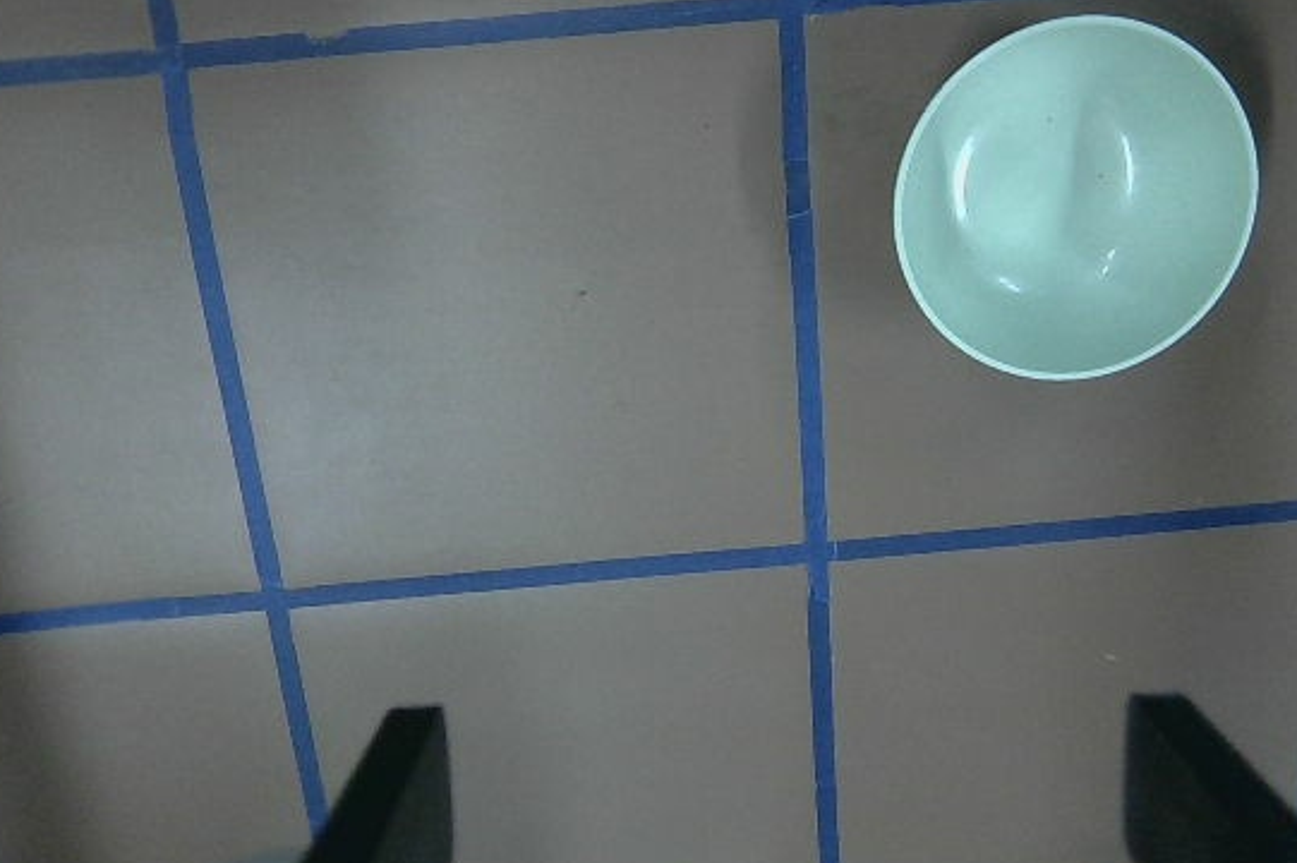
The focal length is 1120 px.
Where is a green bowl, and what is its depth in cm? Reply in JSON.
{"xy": [1080, 169], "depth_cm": 45.7}
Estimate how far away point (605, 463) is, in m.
0.491
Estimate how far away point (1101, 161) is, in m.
0.454
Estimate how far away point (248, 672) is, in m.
0.514
